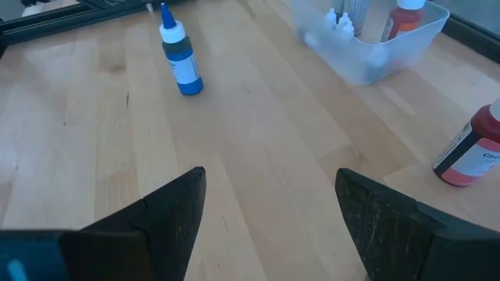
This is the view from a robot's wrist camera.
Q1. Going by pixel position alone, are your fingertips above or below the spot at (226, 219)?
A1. above

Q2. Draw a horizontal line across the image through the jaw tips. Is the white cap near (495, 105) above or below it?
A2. above

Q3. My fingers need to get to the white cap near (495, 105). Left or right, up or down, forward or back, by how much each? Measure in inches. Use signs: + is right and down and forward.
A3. 6.6, -0.6, 3.3

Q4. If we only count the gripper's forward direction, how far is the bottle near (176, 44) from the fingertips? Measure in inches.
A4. 8.8

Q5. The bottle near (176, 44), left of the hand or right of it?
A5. left

